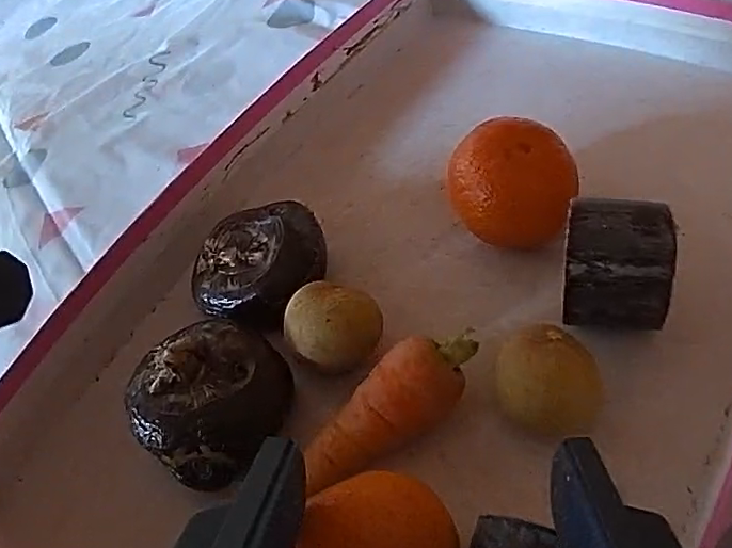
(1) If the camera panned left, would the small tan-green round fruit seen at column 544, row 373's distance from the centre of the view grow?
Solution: yes
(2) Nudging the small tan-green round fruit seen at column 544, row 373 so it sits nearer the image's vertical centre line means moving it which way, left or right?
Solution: left
